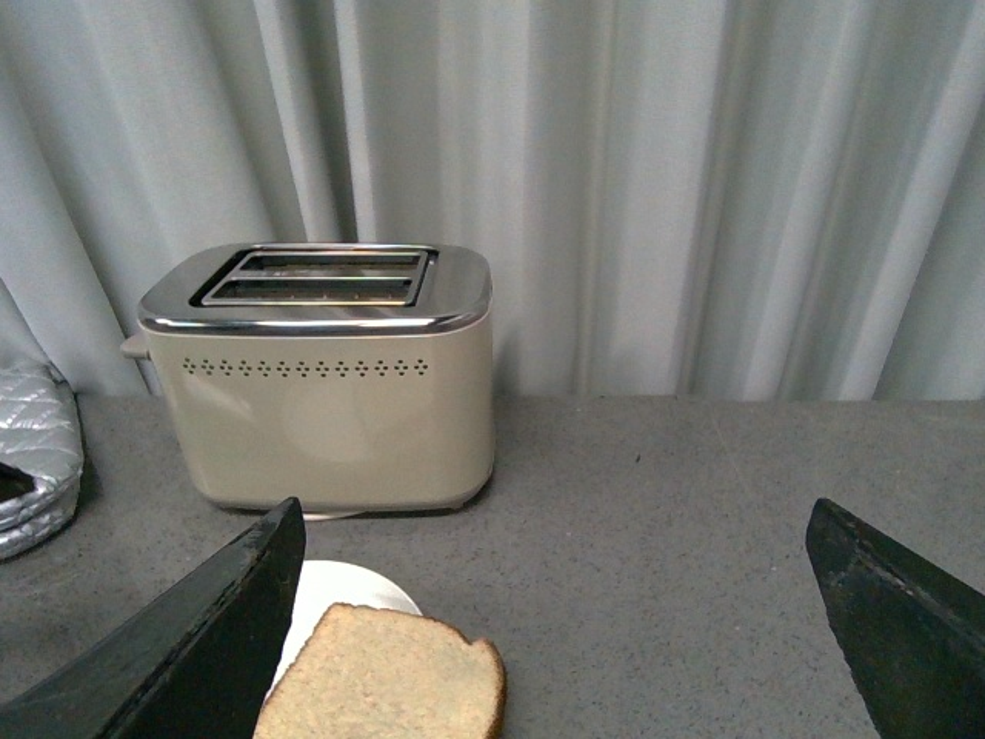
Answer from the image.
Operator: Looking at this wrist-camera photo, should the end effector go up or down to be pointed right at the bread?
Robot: down
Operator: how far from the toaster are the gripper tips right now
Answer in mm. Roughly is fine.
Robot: 342
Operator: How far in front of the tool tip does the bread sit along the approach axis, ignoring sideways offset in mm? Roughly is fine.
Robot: 147
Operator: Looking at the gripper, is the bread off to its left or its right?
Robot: left
